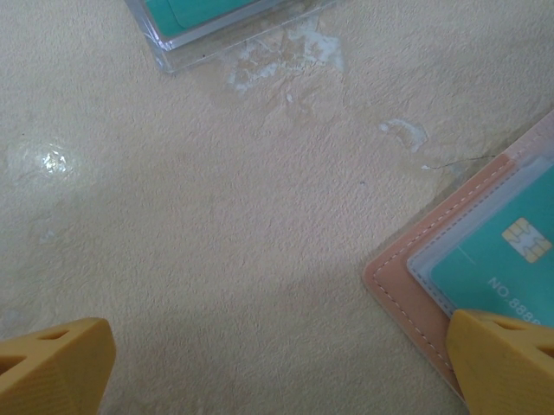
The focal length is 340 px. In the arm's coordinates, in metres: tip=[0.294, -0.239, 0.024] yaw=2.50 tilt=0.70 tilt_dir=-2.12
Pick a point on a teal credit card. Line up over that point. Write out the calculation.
Teal credit card: at (499, 270)
Where the gripper would land: (278, 325)
Offset right in the picture ≈ 0.061 m
Offset up in the picture ≈ 0.015 m
Picture right, in the arm's axes = (cos(yaw), sin(yaw)) = (cos(2.50), sin(2.50)) = (-0.801, 0.598)
Picture up, in the arm's axes = (-sin(yaw), cos(yaw)) = (-0.598, -0.801)
Move = offset right * picture right + offset up * picture up = 0.061 * (-0.801, 0.598) + 0.015 * (-0.598, -0.801) = (-0.058, 0.024) m
Goal = tip + move = (0.294, -0.239) + (-0.058, 0.024) = (0.236, -0.215) m
Distance to move = sqrt((-0.058)^2 + 0.024^2) = 0.063 m
Lined up before moving (within 0.02 m)? 0.063 >= 0.02, so no
